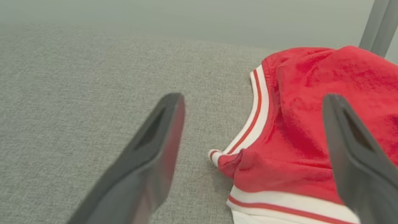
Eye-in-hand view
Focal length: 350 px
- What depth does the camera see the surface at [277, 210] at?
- 22.7 cm.
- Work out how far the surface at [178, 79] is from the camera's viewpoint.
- 35.3 cm.
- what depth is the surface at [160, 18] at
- 74.4 cm.
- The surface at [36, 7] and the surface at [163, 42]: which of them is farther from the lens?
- The surface at [36, 7].
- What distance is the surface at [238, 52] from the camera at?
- 42.5 cm.
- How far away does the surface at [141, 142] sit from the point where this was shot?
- 8.7 cm.
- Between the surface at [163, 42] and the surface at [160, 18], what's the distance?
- 33.3 cm.
